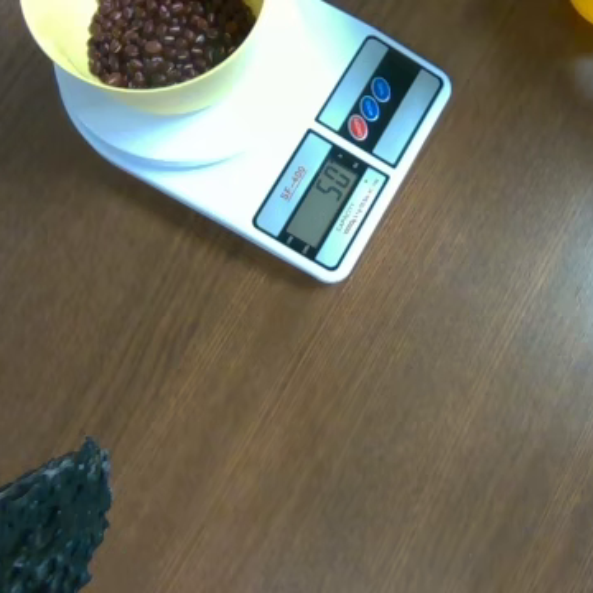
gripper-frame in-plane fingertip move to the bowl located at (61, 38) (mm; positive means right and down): -154, -72
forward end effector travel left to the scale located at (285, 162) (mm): 243
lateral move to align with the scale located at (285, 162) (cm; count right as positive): -4.6
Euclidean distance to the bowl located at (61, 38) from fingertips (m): 0.285
